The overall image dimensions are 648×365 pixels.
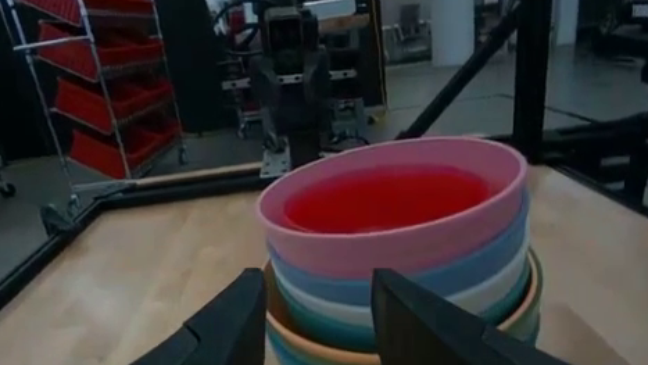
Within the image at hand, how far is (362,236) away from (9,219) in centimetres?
339.5

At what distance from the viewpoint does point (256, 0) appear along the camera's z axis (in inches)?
24.59

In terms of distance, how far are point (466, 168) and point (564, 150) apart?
1.785ft

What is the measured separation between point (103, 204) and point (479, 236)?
682 millimetres

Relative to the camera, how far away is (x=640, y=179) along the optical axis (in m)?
0.780

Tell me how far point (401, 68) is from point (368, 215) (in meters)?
5.577

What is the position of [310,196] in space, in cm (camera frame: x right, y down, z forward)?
(-1.0, 1.0, 32.0)

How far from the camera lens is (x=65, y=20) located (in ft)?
7.909

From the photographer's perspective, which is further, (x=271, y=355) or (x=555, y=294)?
(x=555, y=294)

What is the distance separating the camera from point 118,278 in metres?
0.498

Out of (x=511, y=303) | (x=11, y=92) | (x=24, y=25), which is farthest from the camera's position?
(x=11, y=92)

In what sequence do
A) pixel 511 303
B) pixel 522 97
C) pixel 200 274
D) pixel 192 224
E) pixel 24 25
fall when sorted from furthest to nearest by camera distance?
pixel 24 25, pixel 522 97, pixel 192 224, pixel 200 274, pixel 511 303

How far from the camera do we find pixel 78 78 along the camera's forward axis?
2636 mm

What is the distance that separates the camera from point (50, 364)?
36.1 cm

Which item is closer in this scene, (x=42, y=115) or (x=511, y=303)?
(x=511, y=303)

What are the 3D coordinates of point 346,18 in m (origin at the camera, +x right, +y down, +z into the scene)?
(0.113, -0.879, 2.500)

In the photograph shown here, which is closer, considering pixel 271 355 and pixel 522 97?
pixel 271 355

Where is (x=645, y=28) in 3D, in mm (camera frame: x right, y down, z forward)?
(511, -244, 778)

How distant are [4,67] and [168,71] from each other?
1412mm

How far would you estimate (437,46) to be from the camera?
5459 mm

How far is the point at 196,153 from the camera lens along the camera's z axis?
12.001ft

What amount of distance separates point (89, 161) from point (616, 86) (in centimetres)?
422.9

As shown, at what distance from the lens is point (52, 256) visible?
1.865 feet
